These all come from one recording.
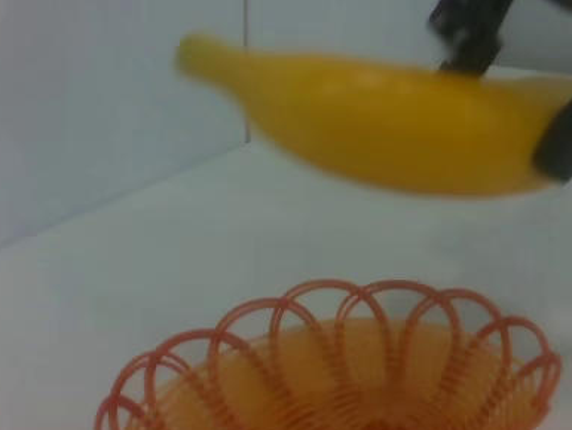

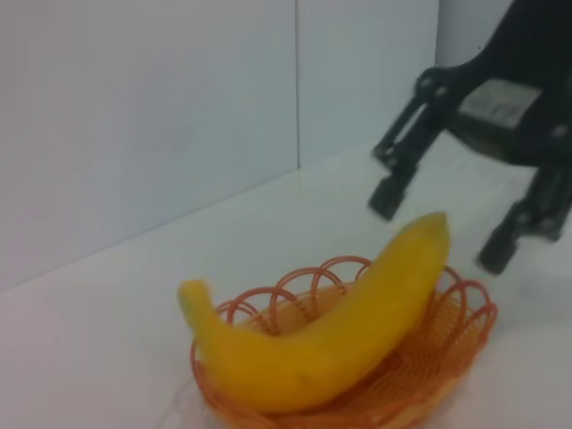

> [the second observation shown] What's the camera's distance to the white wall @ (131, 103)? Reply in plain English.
It's 48.1 centimetres away.
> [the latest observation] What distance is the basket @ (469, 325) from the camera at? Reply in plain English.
Looks like 32.7 centimetres.
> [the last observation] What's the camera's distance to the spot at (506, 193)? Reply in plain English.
61.1 centimetres, roughly.
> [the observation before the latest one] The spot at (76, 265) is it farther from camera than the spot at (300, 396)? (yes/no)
Yes
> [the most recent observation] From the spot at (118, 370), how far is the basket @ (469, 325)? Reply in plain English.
20.4 centimetres
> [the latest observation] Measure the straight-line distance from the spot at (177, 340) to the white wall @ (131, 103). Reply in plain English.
Somewhere around 20.8 centimetres.
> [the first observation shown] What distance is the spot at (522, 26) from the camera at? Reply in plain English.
About 92.6 centimetres.
